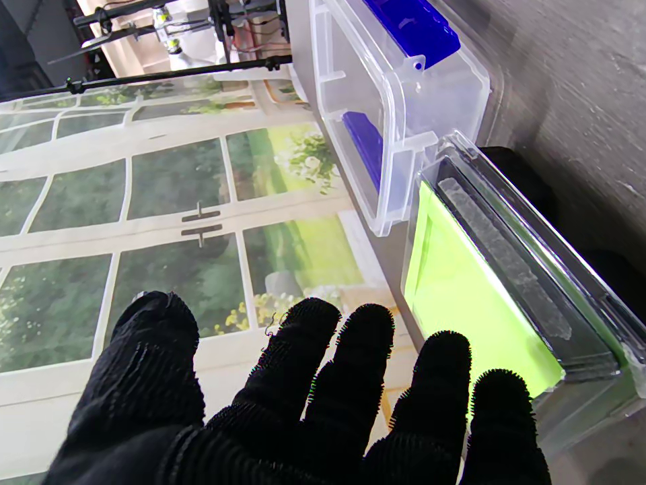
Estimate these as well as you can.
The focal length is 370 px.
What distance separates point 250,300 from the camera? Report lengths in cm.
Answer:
approximately 52.3 cm
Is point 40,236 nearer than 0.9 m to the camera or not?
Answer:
yep
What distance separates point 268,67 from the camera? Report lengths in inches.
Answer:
approximately 42.4 in
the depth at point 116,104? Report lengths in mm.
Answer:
approximately 925 mm
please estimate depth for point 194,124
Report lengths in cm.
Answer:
approximately 86.0 cm
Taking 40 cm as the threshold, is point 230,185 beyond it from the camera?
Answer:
yep
